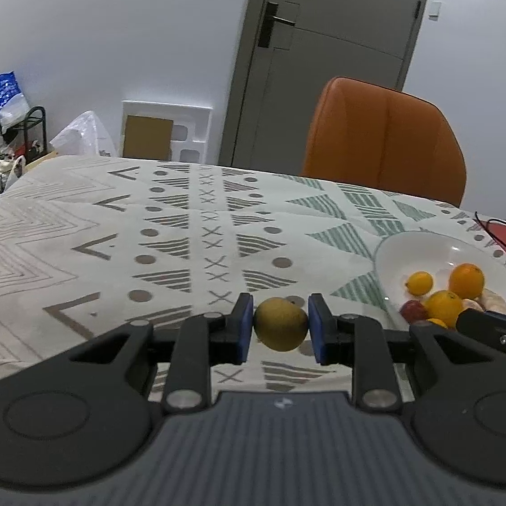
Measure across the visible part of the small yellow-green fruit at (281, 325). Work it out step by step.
True span ≈ 2.2 cm
Edges: (281, 297), (281, 351)
Span in pixels = 351 − 297 = 54 px
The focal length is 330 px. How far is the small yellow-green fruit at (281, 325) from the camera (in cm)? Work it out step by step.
Depth = focal length × true span / span in pixels = 330 × 2.2 / 54 = 13.4 cm
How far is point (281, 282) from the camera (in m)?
0.29
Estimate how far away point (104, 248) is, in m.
0.27
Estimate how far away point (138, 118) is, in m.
1.48
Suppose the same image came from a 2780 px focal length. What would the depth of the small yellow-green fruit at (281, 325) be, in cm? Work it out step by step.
Depth = focal length × true span / span in pixels = 2780 × 2.2 / 54 = 113.3 cm
